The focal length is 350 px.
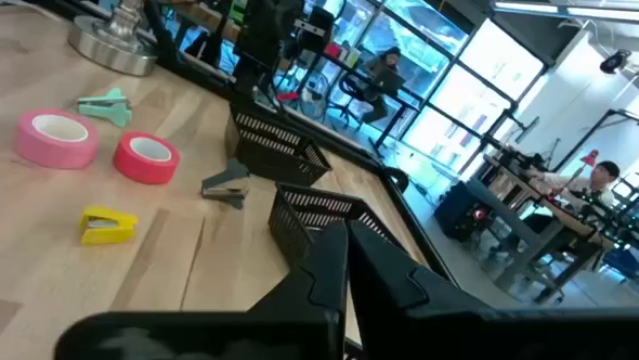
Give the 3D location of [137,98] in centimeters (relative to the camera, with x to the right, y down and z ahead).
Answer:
(-26.0, -11.7, 50.2)

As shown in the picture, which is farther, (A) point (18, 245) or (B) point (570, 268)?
(B) point (570, 268)

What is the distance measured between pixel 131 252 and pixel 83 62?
1.214ft

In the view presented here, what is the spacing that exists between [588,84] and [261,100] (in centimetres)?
456.1

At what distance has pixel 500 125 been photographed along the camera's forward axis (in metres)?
4.403

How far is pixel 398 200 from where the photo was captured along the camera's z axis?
0.733 meters

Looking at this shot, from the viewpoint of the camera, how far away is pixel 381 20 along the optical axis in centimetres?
391.4

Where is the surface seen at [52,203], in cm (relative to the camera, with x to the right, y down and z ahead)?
(-21.1, 1.8, 27.7)

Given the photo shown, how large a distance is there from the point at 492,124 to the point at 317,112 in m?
2.277

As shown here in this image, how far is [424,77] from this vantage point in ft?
13.701

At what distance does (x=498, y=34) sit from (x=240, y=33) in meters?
4.312

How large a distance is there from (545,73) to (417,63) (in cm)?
158.6

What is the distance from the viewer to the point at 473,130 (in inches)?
175.66

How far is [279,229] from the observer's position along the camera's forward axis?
389 mm

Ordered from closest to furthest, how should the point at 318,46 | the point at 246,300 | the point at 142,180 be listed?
the point at 246,300 → the point at 142,180 → the point at 318,46

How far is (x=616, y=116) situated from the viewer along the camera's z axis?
11.373 ft

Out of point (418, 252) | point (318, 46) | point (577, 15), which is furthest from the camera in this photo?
point (577, 15)

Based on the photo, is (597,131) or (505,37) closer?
(597,131)

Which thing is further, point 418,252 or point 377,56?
point 377,56

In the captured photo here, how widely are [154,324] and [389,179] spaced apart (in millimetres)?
790

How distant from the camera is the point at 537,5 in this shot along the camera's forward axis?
362.3 centimetres

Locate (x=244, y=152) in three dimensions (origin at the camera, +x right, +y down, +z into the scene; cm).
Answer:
(-10.1, -3.7, 47.4)

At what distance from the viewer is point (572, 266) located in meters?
3.356
